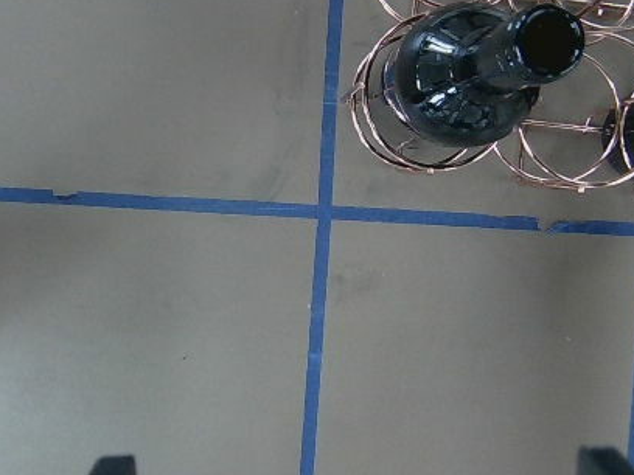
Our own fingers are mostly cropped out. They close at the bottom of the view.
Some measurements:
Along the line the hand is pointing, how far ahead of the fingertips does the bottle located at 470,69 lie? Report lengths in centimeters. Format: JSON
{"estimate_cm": 16.5}

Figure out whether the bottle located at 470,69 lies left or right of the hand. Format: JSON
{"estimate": "right"}

